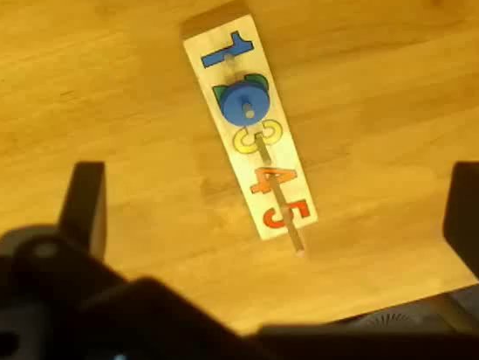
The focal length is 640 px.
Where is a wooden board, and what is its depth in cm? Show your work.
Position in the image: (214, 23)
Opposite edges: (217, 134), (284, 110)
Apparent span = sqrt((284 - 217)**2 + (134 - 110)**2) = 71 px
Actual span ~ 5.6 cm
Distance from the camera = focal length * actual span / apparent span = 640 * 5.6 / 71 = 50.5 cm
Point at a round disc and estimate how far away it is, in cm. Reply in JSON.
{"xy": [243, 104], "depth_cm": 49.4}
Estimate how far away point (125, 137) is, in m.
0.51
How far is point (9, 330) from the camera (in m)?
0.11
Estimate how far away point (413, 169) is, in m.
0.56
